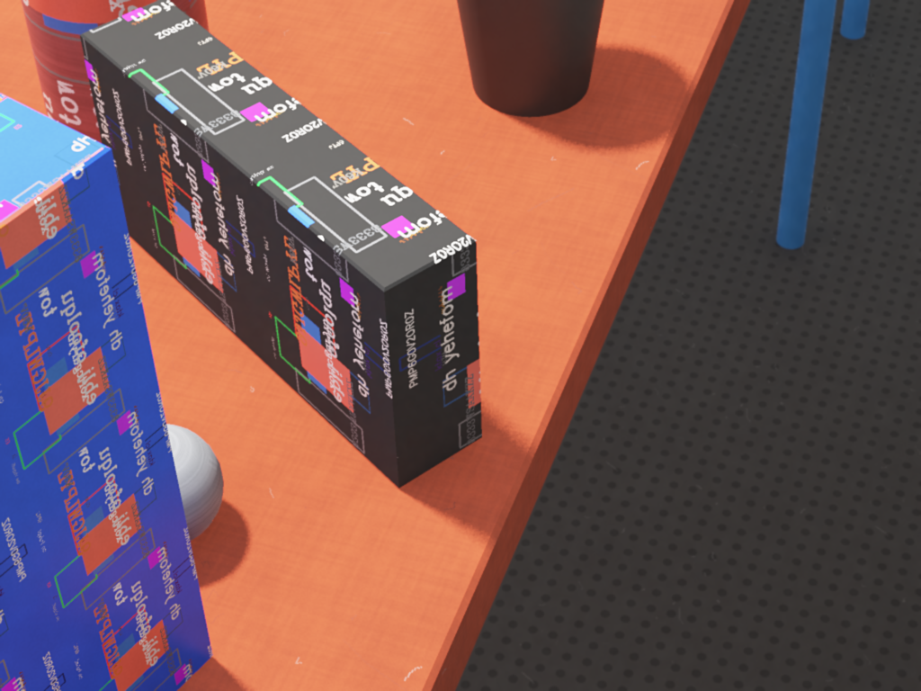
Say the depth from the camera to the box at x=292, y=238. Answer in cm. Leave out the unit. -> 58.9
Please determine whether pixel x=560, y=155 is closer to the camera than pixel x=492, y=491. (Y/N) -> N
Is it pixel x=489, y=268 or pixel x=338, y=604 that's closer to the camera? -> pixel x=338, y=604
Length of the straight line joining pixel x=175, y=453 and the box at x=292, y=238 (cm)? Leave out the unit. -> 7.7
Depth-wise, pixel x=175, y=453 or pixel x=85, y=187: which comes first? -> pixel x=85, y=187
